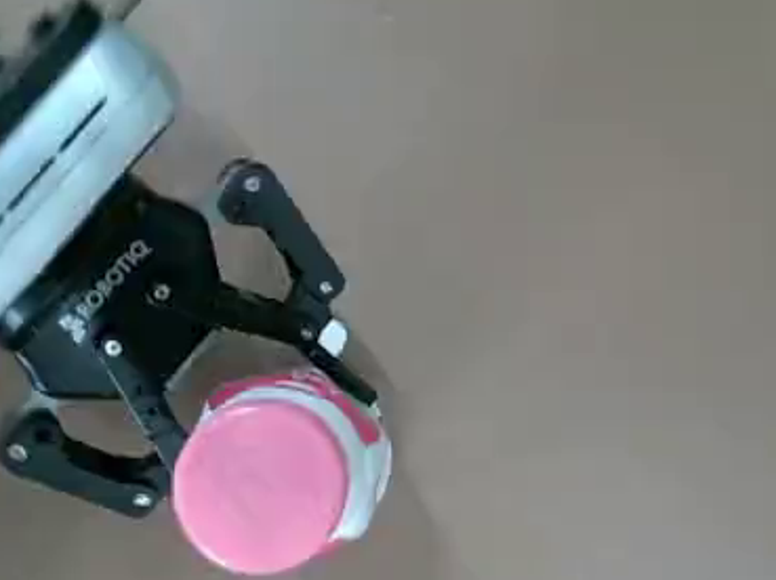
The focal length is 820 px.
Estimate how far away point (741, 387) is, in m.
0.383
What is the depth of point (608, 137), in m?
0.387
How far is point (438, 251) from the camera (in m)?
0.385
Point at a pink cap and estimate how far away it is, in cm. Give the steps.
Pixel: (259, 473)
Edge pixels: (173, 487), (348, 487)
Apparent size = 348 − 173 = 175 px
True size ≈ 4.0 cm
Depth = focal length × true size ÷ apparent size = 820 × 4.0 ÷ 175 = 18.7 cm
